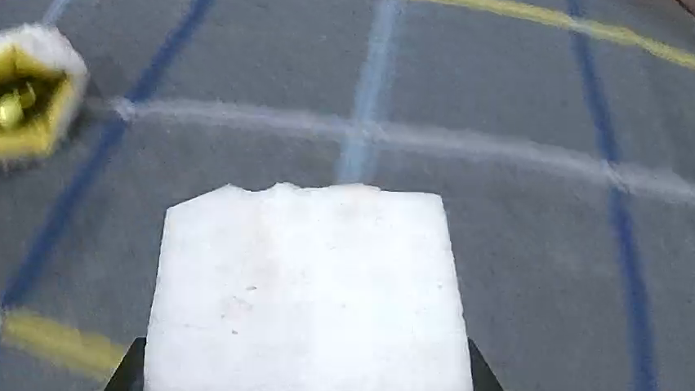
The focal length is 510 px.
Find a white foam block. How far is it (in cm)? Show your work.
Pixel: (307, 340)
Edges: (146, 336), (467, 336)
Span in pixels = 467 − 146 = 321 px
Physical span ≈ 6.7 cm
Depth = focal length × physical span / span in pixels = 510 × 6.7 / 321 = 10.6 cm
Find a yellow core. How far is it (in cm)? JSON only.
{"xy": [21, 104], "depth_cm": 18.0}
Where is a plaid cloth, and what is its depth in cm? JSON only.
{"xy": [674, 251], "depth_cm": 14.9}
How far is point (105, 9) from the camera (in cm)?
26.5
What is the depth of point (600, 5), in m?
0.242
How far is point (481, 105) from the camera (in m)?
0.198
